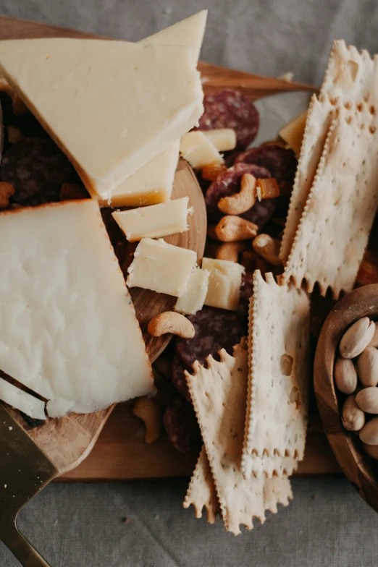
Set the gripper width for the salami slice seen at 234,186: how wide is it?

roughly 3.5 cm

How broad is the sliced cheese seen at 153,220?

roughly 1.7 cm

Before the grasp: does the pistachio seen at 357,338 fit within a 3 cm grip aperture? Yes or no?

yes

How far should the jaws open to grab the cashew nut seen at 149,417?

roughly 1.2 cm

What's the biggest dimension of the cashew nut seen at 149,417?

roughly 2.4 cm

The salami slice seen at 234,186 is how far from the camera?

roughly 42.5 cm

